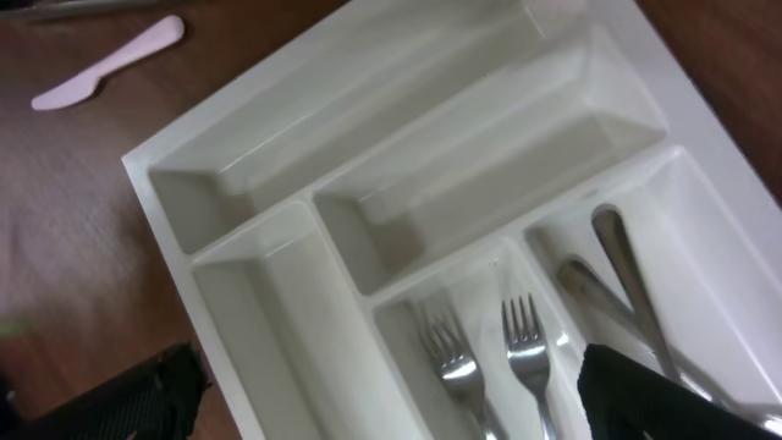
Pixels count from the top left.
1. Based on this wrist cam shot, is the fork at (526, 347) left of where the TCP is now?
No
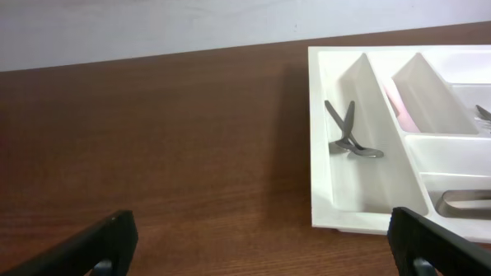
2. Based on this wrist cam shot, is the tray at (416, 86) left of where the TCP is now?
No
